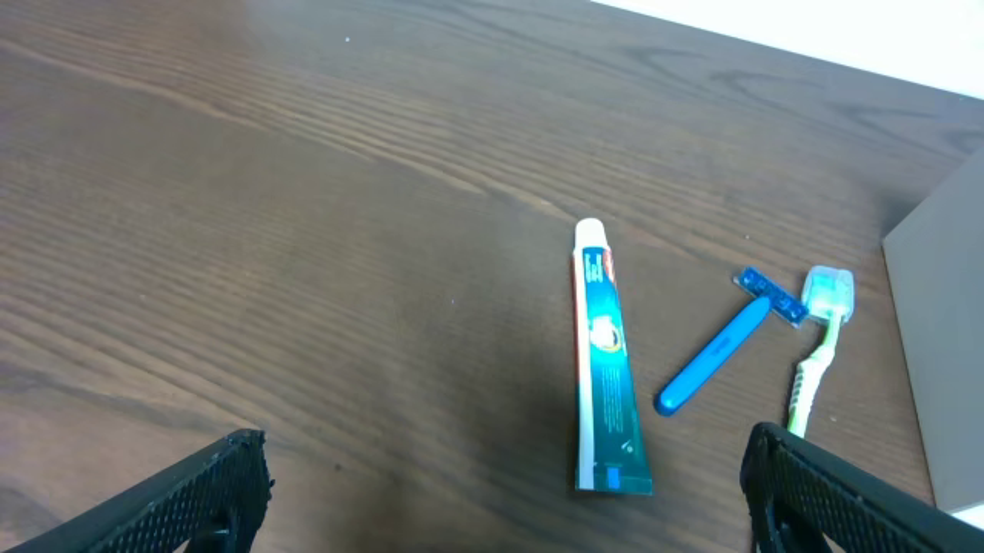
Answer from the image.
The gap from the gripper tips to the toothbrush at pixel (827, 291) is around 27 centimetres.
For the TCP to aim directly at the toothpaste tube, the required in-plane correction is 5 centimetres to the right and 9 centimetres down.
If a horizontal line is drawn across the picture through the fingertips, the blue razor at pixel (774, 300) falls above it.
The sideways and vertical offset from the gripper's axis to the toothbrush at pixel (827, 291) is 19 centimetres to the right and 6 centimetres down.
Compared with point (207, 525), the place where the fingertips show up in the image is higher.
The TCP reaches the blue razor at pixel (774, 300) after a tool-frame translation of 16 centimetres to the right, 6 centimetres down and 17 centimetres forward.
